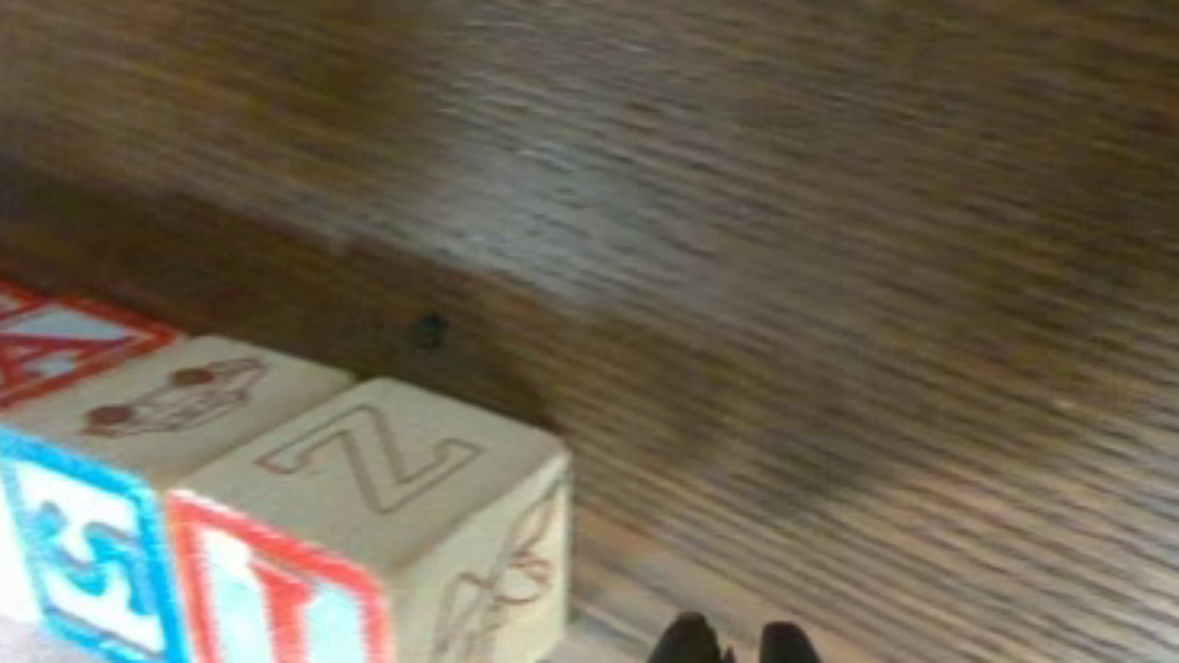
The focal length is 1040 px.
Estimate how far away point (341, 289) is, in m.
0.130
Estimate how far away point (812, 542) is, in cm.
11.0
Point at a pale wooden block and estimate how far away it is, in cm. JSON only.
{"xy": [373, 530], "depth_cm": 10.2}
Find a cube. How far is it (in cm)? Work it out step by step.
Pixel: (104, 443)
Opposite edges: (56, 633), (208, 337)
Apparent size = sqrt((208 - 56)**2 + (633 - 337)**2) = 333 px
Real size ~ 4.0 cm
Depth = focal length * real size / apparent size = 1040 * 4.0 / 333 = 12.5 cm
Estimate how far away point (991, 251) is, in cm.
9.1
